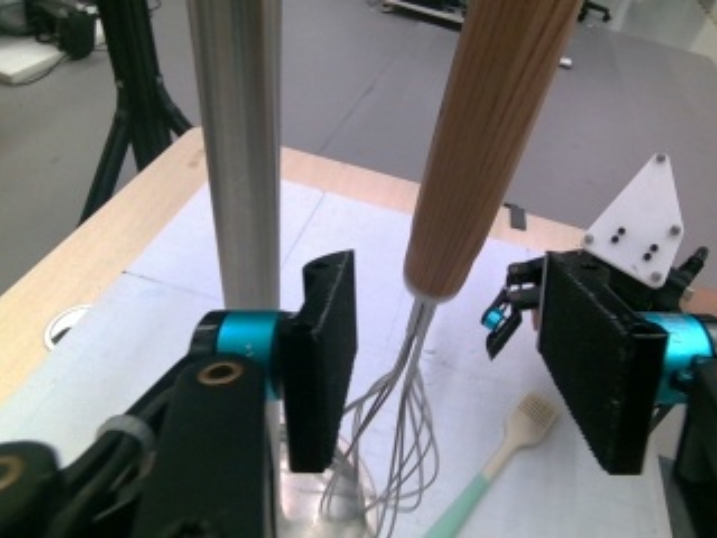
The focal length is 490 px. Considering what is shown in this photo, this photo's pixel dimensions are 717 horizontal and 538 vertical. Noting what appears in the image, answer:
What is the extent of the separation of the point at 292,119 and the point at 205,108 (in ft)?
6.27

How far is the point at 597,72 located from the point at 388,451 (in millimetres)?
3039

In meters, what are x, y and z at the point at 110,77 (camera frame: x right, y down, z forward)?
(-0.959, -0.748, 1.980)

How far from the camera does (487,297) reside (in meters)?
0.50

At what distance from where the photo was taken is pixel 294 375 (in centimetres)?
8.1

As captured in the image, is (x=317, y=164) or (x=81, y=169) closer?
(x=317, y=164)

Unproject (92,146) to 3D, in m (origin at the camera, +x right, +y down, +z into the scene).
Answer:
(-0.849, -0.394, 1.642)

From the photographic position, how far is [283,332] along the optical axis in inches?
3.17

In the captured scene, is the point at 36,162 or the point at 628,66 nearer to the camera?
the point at 36,162

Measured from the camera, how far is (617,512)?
1.174 ft

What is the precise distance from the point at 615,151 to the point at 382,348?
2081mm

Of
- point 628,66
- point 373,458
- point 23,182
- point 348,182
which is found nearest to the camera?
point 373,458

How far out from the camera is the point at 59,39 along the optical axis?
1967 millimetres

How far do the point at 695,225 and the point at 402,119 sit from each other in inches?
48.80

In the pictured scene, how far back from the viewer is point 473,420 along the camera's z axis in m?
0.40

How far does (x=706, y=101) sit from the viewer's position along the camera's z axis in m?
2.67

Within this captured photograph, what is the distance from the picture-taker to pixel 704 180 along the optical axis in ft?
6.59
